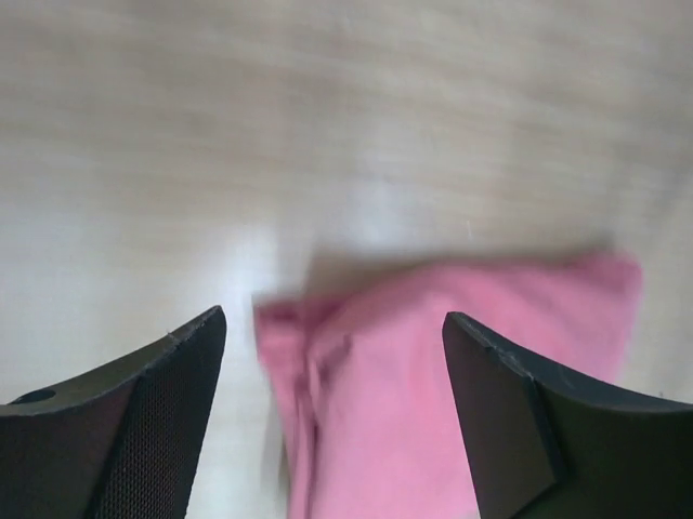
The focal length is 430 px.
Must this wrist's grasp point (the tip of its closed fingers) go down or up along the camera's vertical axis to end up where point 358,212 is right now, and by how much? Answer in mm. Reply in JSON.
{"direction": "up", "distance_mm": 48}

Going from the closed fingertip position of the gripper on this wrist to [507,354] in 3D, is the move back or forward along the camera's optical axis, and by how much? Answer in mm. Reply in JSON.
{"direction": "back", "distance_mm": 50}

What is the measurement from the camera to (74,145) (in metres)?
0.203

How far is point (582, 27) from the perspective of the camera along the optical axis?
256mm

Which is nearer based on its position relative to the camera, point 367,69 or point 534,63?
point 367,69

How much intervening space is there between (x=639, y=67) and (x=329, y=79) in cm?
21.0

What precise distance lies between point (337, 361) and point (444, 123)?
0.155 metres

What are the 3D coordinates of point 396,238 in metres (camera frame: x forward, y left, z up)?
(0.268, -0.031, 0.015)

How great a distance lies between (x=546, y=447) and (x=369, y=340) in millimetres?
179

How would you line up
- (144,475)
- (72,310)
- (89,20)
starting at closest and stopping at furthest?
(144,475)
(89,20)
(72,310)

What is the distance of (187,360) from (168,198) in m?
0.142

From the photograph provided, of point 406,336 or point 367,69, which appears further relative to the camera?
point 406,336

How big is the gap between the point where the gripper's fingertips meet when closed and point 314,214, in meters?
0.110

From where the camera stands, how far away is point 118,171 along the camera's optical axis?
0.212 m

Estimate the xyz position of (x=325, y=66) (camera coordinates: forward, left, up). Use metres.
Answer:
(0.223, 0.012, 0.103)

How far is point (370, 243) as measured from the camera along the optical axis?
0.264 meters

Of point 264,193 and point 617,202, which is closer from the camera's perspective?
point 264,193

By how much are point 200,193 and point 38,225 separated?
8.0 cm

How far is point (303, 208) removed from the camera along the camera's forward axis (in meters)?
0.245

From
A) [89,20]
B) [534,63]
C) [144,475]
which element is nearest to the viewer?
[144,475]

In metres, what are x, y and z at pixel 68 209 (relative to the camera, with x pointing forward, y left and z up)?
(0.211, 0.140, 0.026)

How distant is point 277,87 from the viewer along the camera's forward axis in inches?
8.65

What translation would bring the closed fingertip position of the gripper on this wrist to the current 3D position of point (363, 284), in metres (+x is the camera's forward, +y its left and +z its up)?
(0.123, -0.013, 0.004)

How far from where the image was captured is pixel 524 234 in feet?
0.964

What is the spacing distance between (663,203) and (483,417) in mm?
310

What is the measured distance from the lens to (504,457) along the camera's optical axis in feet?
0.305

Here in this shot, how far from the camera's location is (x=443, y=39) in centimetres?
23.5
